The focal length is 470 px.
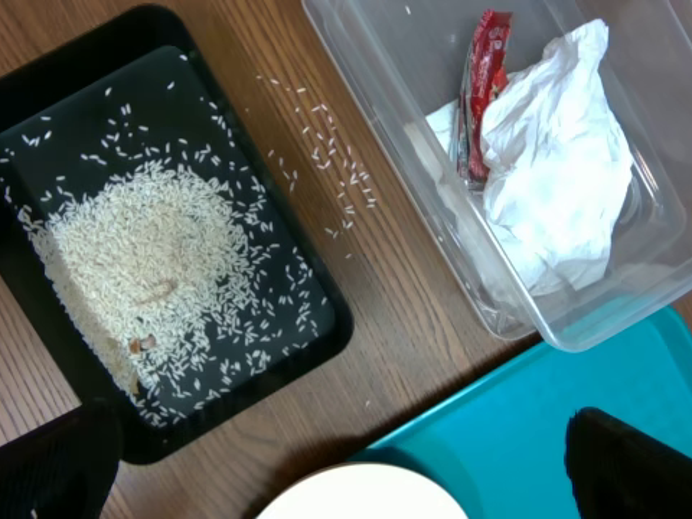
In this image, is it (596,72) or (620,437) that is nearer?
(620,437)

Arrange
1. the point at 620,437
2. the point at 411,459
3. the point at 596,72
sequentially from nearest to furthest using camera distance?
the point at 620,437, the point at 596,72, the point at 411,459

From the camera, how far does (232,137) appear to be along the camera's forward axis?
35.1cm

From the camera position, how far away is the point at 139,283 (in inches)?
13.54

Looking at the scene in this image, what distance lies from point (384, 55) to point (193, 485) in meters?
0.339

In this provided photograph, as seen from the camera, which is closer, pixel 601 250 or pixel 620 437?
pixel 620 437

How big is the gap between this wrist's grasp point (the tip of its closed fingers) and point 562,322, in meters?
0.241

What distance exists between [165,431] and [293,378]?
0.338ft

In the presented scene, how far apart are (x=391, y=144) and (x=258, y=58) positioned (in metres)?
0.120

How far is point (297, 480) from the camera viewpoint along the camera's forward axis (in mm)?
357

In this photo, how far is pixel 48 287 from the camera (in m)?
0.336

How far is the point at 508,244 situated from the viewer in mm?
350

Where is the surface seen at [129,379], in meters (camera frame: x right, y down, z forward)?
(-0.160, 0.089, 0.343)

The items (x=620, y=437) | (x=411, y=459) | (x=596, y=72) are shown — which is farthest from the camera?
(x=411, y=459)

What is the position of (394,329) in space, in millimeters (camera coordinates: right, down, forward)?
(38, 54, 365)

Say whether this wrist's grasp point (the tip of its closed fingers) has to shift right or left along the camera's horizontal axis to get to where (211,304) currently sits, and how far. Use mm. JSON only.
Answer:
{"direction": "left", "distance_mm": 100}

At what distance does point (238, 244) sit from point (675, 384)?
37.5 centimetres

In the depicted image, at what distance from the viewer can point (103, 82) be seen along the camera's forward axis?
0.342 meters

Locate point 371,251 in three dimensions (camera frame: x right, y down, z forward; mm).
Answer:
(20, -6, 363)

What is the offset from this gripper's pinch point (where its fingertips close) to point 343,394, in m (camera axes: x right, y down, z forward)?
(-0.001, 0.070, 0.266)

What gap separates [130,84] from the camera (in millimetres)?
344

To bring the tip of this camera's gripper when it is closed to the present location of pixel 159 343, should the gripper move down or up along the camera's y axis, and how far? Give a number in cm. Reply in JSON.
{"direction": "down", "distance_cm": 2.8}

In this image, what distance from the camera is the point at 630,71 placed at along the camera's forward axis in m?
0.350

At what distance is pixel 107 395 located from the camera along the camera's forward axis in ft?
1.107

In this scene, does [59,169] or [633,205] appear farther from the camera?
[633,205]

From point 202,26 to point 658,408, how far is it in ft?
1.556

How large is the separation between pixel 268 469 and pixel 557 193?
29.5 centimetres
